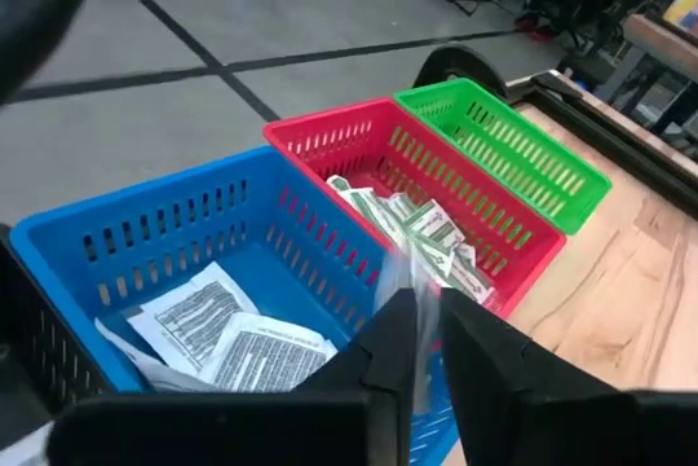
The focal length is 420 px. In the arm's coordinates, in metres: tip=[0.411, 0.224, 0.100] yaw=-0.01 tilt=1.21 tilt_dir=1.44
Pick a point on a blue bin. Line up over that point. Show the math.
Blue bin: at (118, 246)
Going straight down, the gripper lands at: (343, 456)
Offset right in the image: about -0.109 m
Offset up in the image: about 0.055 m
Image right, in the arm's axes = (cos(yaw), sin(yaw)) = (cos(-0.01), sin(-0.01)) = (1.000, -0.010)
Image up, in the arm's axes = (-sin(yaw), cos(yaw)) = (0.010, 1.000)
Move = offset right * image right + offset up * image up = -0.109 * (1.000, -0.010) + 0.055 * (0.010, 1.000) = (-0.108, 0.056) m
Target = tip + move = (0.411, 0.224) + (-0.108, 0.056) = (0.303, 0.280) m
Length of the move = sqrt((-0.108)^2 + 0.056^2) = 0.122 m
Lined up already (within 0.02 m)? 0.122 >= 0.02, so no
